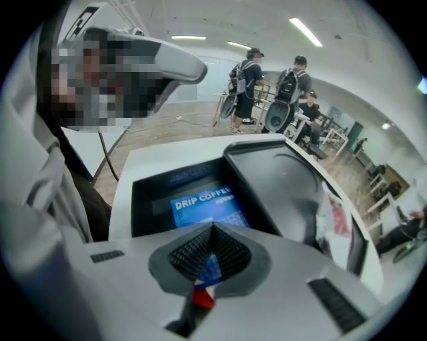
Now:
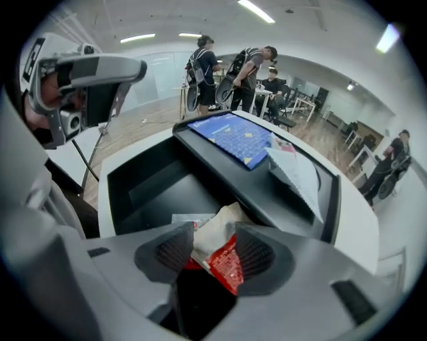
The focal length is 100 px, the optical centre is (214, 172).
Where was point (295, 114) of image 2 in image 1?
[326, 144]
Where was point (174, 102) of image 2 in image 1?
[211, 107]
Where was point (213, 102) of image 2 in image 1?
[249, 116]
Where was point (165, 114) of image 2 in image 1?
[199, 116]
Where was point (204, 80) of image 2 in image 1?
[244, 92]
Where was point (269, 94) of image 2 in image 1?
[306, 120]
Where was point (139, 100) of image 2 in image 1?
[178, 98]
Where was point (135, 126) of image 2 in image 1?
[168, 120]
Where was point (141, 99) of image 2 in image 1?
[180, 97]
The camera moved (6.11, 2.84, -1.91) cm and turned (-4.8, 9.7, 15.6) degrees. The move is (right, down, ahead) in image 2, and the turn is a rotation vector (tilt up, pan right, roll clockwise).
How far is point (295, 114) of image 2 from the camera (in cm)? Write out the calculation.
Same point in image 1: (326, 144)
Lens distortion: too large to triangulate
Depth by eye ≈ 306.4 cm
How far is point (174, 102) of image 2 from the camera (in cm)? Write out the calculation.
Same point in image 1: (211, 107)
Lens distortion: too large to triangulate
Depth by eye ≈ 322.8 cm
